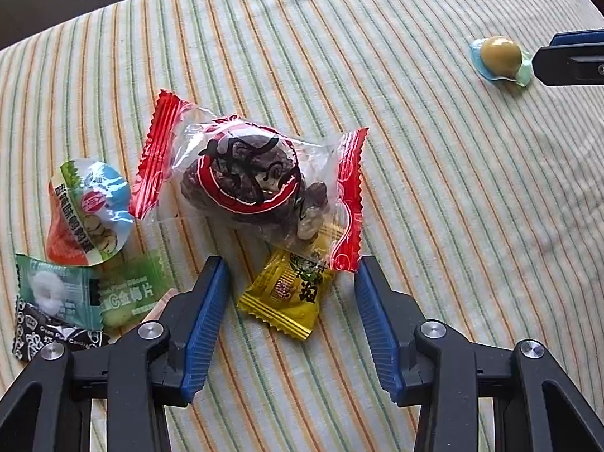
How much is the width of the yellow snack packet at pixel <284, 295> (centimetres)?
2.4 cm

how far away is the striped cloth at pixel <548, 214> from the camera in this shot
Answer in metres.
0.142 m

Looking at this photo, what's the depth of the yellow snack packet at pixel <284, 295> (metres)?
0.114 m

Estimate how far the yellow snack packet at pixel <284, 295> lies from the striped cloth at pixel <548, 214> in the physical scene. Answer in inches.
5.5 in

